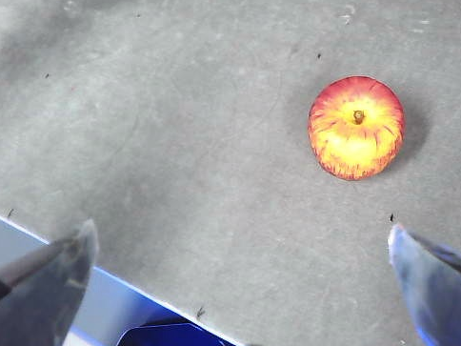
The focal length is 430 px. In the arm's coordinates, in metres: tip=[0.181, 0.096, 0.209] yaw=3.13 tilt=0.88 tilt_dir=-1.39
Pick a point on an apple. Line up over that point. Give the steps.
Apple: at (355, 126)
Spot straight below the gripper: (305, 322)
Error right in the image ≈ 0.048 m
Error up in the image ≈ 0.119 m
Image right, in the arm's axes = (cos(yaw), sin(yaw)) = (cos(3.13), sin(3.13)) = (-1.000, 0.012)
Image up, in the arm's axes = (-sin(yaw), cos(yaw)) = (-0.012, -1.000)
Move = error right × image right + error up × image up = 0.048 × (-1.000, 0.012) + 0.119 × (-0.012, -1.000) = (-0.049, -0.118) m
New position = tip + move = (0.181, 0.096) + (-0.049, -0.118) = (0.132, -0.022) m
Distance to move = √((-0.049)² + (-0.118)²) = 0.128 m
Lined up already (within 0.02 m)? 0.128 ≥ 0.02, so no
